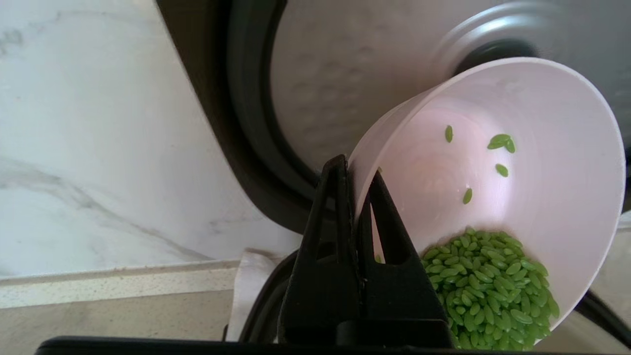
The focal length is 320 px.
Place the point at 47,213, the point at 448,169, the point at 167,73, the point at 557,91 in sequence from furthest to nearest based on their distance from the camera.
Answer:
the point at 47,213 > the point at 167,73 > the point at 448,169 > the point at 557,91

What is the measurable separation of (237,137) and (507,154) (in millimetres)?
143

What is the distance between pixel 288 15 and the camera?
0.473 ft

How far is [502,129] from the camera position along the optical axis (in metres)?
0.162

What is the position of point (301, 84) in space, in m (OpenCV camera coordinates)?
(-0.007, -0.051, 0.165)

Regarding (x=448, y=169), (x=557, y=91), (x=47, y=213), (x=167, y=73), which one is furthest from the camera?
(x=47, y=213)

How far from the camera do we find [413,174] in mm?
172

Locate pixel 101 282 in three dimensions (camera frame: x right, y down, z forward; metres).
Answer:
(-0.281, 0.130, 0.419)

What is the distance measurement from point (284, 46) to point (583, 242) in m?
0.169

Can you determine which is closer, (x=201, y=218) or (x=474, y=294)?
(x=474, y=294)

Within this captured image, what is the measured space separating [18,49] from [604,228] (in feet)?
1.406

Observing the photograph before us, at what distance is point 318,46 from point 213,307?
0.373 meters

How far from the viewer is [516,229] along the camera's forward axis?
173 millimetres

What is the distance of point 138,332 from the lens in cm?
39.0

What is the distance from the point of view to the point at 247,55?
148 mm

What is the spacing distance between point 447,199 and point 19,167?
1.346ft

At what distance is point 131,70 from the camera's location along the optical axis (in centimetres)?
29.1

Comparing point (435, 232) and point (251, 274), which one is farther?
point (251, 274)

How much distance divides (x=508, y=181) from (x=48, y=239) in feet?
1.576

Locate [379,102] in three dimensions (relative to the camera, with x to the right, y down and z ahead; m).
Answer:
(0.036, -0.045, 0.178)

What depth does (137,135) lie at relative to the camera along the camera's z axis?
1.063 feet

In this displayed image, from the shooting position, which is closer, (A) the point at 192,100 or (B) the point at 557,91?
(B) the point at 557,91

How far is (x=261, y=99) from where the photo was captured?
0.163 m
